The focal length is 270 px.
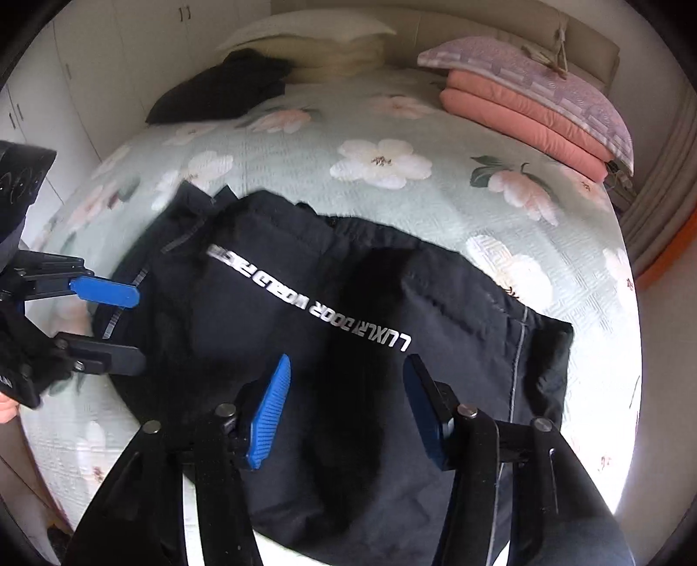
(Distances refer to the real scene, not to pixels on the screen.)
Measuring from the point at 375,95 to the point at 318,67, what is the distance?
0.920 ft

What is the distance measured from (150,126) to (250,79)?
501 millimetres

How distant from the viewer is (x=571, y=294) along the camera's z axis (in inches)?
13.03

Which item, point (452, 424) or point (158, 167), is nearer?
point (452, 424)

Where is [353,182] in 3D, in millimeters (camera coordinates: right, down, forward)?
(14, -195, 444)

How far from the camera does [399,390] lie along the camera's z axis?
0.14 m

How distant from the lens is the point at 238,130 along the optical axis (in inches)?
22.83

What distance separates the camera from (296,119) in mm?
595

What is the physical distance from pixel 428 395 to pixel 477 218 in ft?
1.35

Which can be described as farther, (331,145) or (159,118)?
(159,118)

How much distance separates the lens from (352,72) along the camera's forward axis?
808 mm

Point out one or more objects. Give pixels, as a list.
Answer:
- dark furry strip [362, 305]
- purple pillow [536, 74]
- curtain [667, 209]

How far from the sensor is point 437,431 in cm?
7.3

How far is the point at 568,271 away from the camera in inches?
14.05

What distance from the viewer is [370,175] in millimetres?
456

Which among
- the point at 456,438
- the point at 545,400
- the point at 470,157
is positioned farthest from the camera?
the point at 470,157

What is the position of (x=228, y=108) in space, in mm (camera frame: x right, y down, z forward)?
(-370, -585, 644)

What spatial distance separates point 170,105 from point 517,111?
1.24 metres
